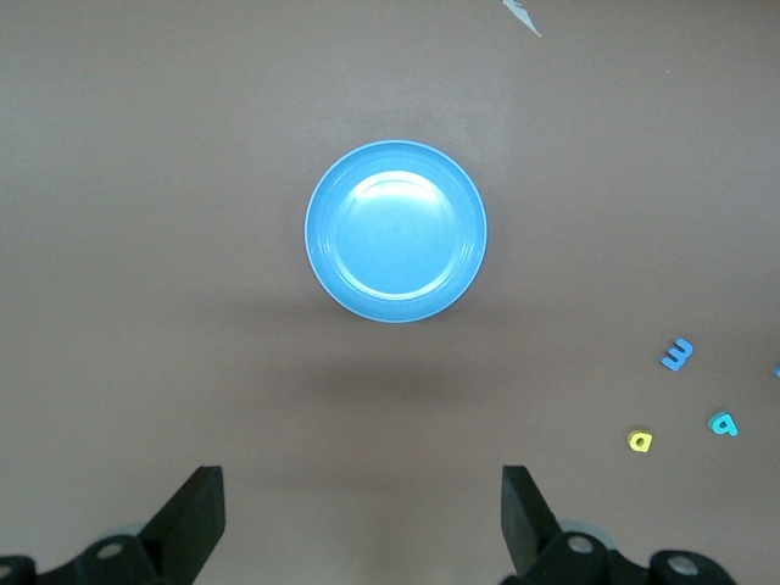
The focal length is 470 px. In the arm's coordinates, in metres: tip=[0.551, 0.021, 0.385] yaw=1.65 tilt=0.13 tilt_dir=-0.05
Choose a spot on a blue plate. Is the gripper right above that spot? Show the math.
Blue plate: pixel (396, 233)
Where the gripper would land: (390, 280)
Error right in the picture ≈ 0.008 m
Error up in the picture ≈ 0.054 m
Picture right, in the arm's axes = (cos(yaw), sin(yaw)) = (cos(1.65), sin(1.65)) = (-0.079, 0.997)
Picture up, in the arm's axes = (-sin(yaw), cos(yaw)) = (-0.997, -0.079)
Move = error right · picture right + error up · picture up = 0.008 · (-0.079, 0.997) + 0.054 · (-0.997, -0.079) = (-0.054, 0.004) m
New position = tip + move = (0.551, 0.021) + (-0.054, 0.004) = (0.497, 0.025) m
Distance to move = √((-0.054)² + 0.004²) = 0.054 m
Lined up (within 0.02 m)? 0.054 ≥ 0.02, so no
